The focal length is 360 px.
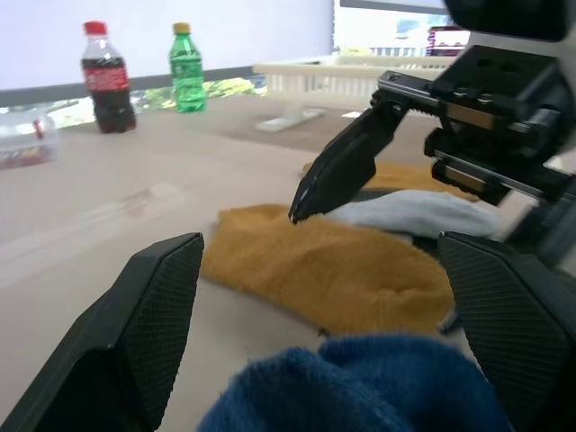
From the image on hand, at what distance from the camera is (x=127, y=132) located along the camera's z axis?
56.5 cm

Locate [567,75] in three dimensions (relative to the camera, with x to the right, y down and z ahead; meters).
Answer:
(0.108, -0.057, 0.134)

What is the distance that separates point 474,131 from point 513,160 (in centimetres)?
2.0

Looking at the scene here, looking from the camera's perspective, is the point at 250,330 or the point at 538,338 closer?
the point at 538,338

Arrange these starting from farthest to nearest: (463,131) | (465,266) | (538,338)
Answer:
1. (463,131)
2. (465,266)
3. (538,338)

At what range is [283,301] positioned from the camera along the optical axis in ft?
0.616

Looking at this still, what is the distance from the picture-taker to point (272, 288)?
0.194 meters

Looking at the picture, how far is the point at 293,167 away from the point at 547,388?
345 mm

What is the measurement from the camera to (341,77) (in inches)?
16.43

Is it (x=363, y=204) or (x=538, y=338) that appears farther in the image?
(x=363, y=204)

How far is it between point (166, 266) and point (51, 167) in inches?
17.04

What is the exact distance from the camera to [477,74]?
14.1 centimetres

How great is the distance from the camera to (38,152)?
17.02 inches

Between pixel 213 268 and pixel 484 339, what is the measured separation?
0.537 feet

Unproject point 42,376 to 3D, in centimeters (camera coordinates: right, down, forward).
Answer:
(-4.0, 2.5, 5.6)

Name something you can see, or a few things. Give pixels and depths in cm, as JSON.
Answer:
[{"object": "pale grey sock", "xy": [413, 211], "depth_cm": 25.9}, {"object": "mustard sock", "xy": [333, 270], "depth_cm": 19.6}]

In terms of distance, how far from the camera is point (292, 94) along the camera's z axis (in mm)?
463

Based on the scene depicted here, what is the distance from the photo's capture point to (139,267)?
0.075 metres
